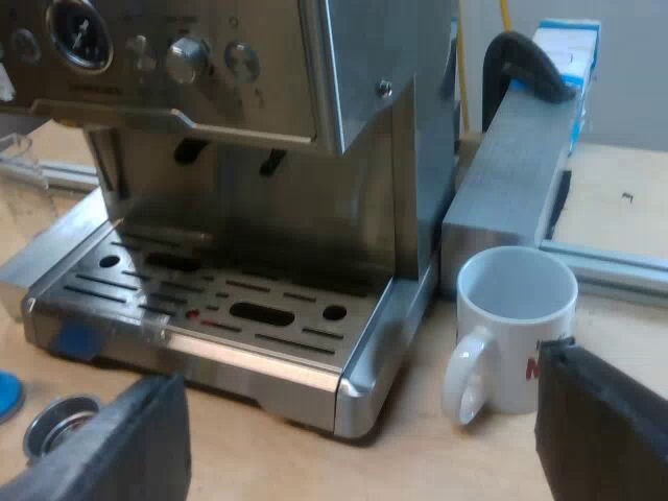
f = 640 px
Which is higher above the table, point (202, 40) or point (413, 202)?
point (202, 40)
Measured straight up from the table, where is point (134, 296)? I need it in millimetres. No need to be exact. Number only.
56
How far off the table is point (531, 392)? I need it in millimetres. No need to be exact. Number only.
25
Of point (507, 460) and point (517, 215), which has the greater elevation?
point (517, 215)
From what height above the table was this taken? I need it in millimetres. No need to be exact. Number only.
398
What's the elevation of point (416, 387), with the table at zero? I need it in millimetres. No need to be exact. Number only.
0
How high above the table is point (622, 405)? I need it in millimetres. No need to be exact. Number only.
327
